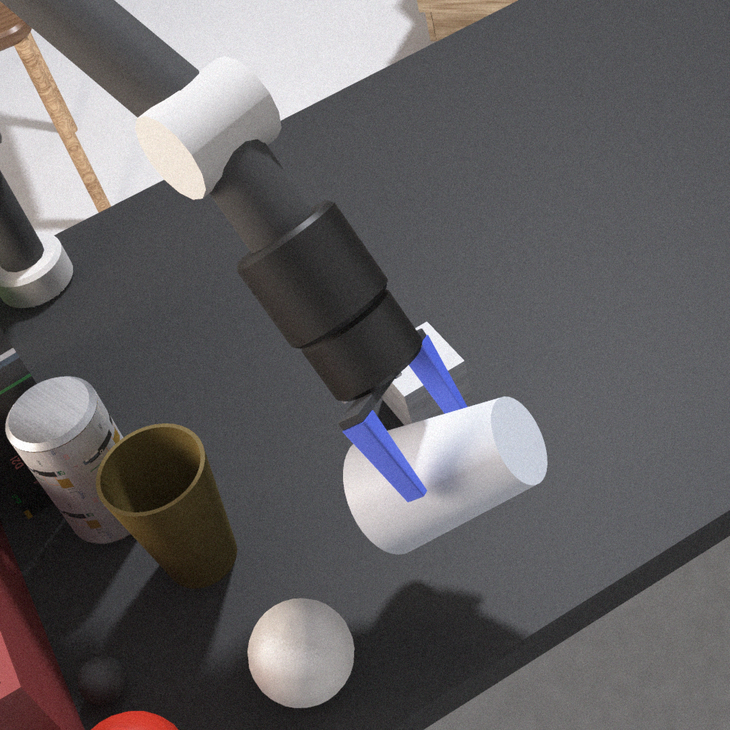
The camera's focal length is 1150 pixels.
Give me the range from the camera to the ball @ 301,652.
27.1 in
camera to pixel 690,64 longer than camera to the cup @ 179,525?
yes
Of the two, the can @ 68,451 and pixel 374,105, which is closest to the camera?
the can @ 68,451
